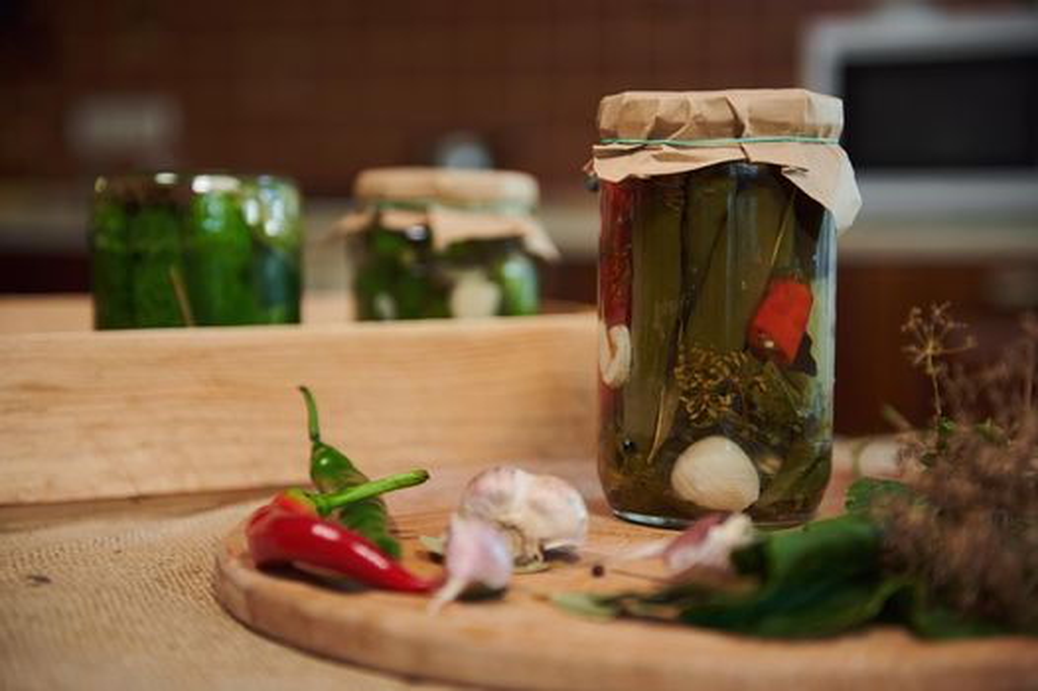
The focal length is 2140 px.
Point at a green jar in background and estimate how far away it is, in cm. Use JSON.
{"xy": [444, 243], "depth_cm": 104.7}
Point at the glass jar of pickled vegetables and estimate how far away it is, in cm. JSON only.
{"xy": [719, 303], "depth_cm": 79.3}
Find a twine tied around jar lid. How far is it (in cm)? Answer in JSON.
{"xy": [731, 139], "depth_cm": 78.8}
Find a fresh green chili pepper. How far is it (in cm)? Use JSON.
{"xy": [346, 478], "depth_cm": 83.6}
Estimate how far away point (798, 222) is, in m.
0.799
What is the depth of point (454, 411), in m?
0.971
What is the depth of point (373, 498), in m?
0.789
